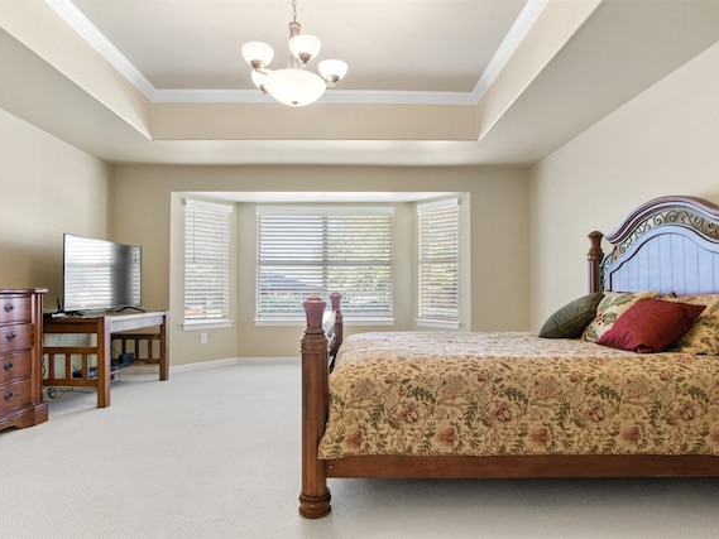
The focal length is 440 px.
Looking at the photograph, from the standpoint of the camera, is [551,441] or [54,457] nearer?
[551,441]

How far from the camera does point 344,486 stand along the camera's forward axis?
2244 mm

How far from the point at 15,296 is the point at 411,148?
3534 millimetres

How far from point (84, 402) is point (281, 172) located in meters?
3.07

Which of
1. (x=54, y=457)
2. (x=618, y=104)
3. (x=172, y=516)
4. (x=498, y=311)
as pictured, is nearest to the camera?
(x=172, y=516)

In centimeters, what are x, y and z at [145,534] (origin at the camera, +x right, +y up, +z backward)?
(-87, -108, -179)

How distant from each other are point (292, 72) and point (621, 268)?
275 centimetres

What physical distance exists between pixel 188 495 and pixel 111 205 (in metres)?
4.11

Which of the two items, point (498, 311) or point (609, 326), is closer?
point (609, 326)

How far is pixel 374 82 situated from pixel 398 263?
2.55 m

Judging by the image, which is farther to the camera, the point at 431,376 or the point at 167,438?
the point at 167,438

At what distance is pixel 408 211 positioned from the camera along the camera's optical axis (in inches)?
232

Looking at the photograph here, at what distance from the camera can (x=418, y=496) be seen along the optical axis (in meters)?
2.13

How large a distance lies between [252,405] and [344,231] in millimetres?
2865

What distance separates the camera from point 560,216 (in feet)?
14.6

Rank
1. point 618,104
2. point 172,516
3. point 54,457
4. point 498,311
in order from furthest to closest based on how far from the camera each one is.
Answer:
point 498,311 > point 618,104 > point 54,457 > point 172,516

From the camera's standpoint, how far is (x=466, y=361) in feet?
6.62

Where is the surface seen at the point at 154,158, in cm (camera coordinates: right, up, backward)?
(-225, 122, -483)

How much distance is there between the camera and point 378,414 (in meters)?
1.93

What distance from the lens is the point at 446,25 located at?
3090 mm

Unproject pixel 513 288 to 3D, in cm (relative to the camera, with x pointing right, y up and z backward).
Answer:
(182, -22, -522)

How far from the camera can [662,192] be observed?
9.87ft

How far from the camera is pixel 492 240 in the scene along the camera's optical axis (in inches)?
206
